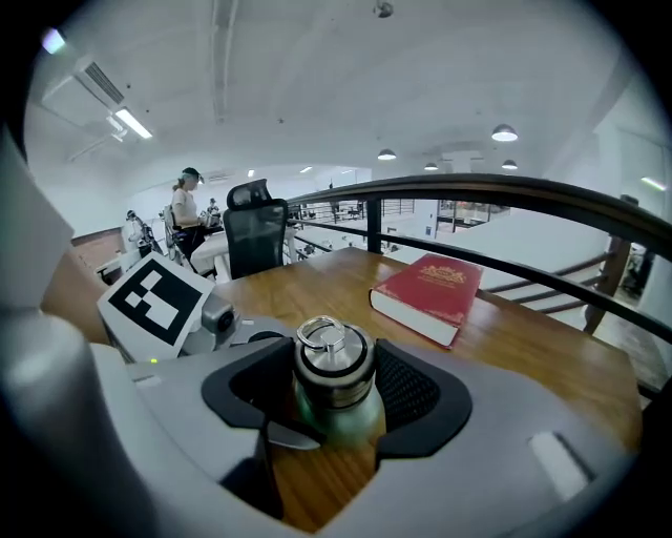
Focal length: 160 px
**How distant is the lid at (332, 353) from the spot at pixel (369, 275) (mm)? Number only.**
371

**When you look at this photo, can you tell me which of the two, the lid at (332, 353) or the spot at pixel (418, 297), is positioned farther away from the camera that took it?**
spot at pixel (418, 297)

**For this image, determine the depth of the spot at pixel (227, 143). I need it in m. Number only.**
2.735

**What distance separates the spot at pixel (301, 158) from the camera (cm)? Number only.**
400.5

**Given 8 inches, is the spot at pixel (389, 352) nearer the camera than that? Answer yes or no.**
Yes

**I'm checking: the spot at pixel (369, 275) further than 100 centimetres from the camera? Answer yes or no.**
No

